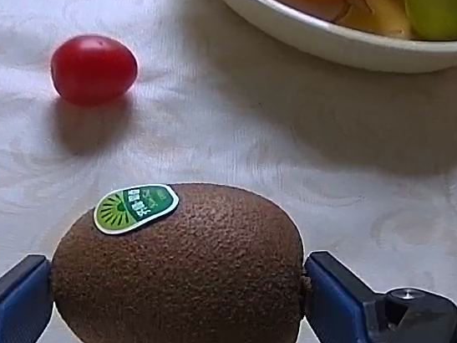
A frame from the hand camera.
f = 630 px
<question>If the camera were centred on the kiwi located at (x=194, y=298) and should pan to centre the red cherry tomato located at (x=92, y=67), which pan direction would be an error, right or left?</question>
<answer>right</answer>
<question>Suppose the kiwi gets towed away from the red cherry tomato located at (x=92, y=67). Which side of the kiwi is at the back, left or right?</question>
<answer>left</answer>
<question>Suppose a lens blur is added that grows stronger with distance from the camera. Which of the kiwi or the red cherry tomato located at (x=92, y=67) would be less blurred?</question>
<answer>the kiwi</answer>
